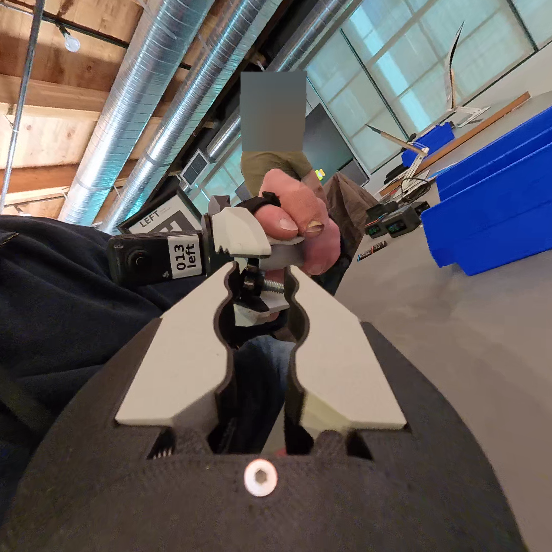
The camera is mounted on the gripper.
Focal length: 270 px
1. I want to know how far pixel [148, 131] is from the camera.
about 4.064 m
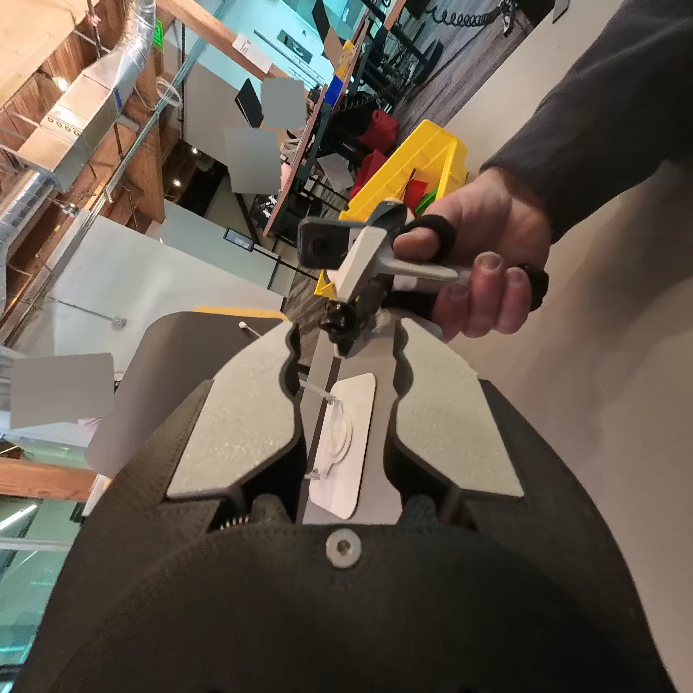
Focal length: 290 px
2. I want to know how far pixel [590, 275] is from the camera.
about 0.249 m
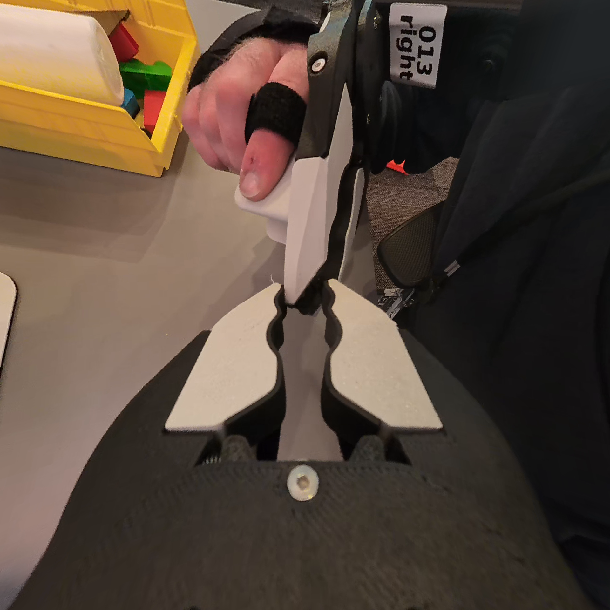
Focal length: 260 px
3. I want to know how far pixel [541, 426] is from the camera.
about 0.206 m
